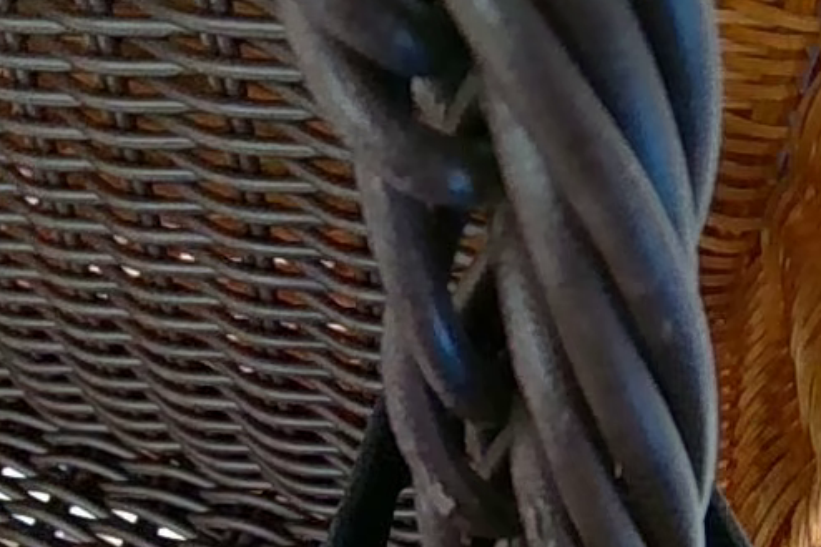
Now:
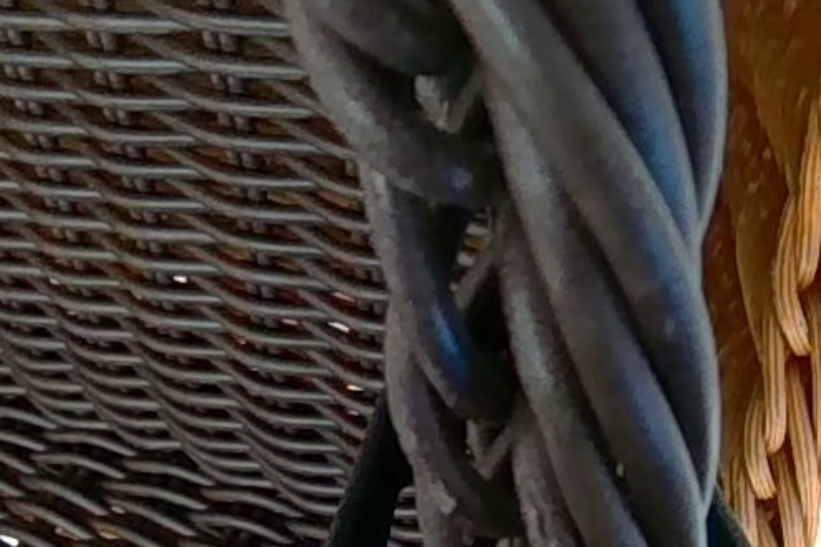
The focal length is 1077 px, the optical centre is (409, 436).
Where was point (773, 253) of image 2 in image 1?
out of view
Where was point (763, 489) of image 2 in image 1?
out of view
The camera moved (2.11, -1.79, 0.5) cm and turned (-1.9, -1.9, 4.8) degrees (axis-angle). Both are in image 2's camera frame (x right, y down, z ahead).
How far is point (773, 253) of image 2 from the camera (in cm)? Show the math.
In image 1: out of view, so can't triangulate
Estimated depth ≈ 13.7 cm
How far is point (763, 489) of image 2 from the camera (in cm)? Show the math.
In image 1: out of view, so can't triangulate
Estimated depth ≈ 15.0 cm
